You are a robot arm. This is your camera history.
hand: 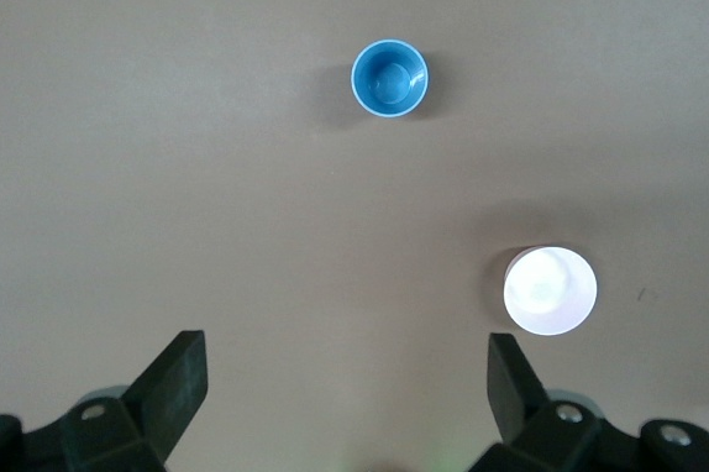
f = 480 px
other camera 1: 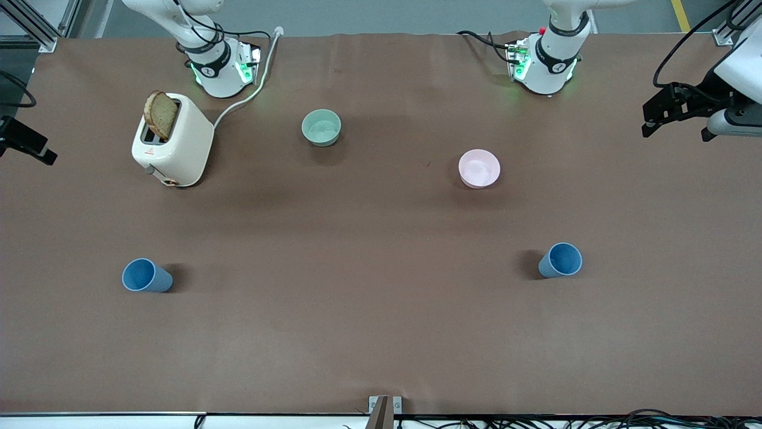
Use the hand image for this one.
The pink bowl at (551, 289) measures 0.125 m across.
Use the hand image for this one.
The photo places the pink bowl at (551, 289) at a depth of 0.640 m.
